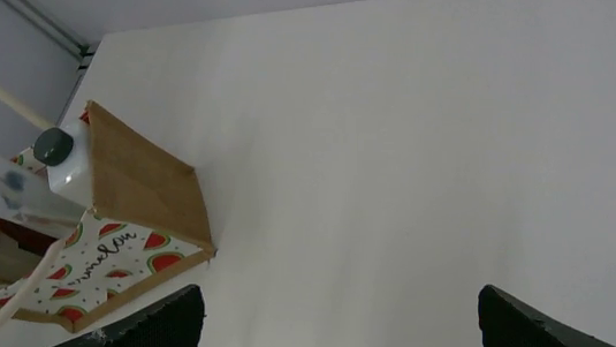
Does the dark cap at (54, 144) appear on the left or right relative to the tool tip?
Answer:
left
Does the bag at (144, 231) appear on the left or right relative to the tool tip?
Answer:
left
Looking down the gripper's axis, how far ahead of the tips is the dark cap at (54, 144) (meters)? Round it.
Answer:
0.24
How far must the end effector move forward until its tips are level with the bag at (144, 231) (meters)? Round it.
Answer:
0.21
